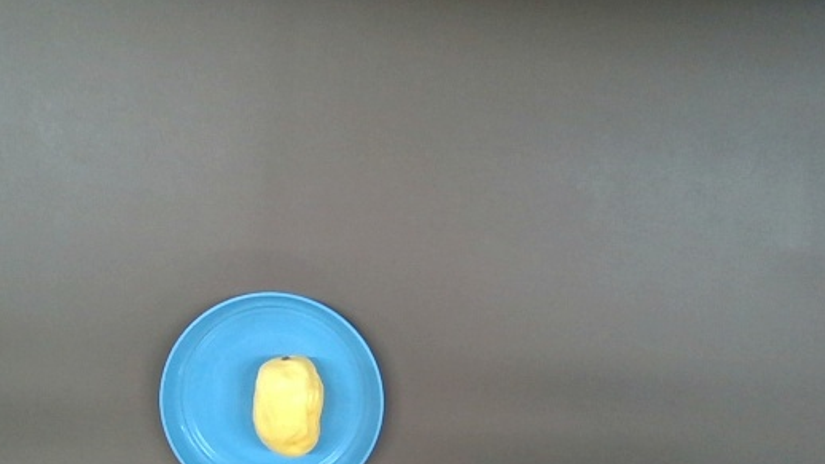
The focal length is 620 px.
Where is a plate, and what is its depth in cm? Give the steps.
Location: (206, 397)
Endpoints: (160, 400), (383, 400)
Apparent size = 383 − 160 = 223 px
Actual size ≈ 19.9 cm
Distance = focal length × actual size ÷ apparent size = 620 × 19.9 ÷ 223 = 55.3 cm
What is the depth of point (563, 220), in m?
0.544
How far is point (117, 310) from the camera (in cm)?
55.8
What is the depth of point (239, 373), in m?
0.560
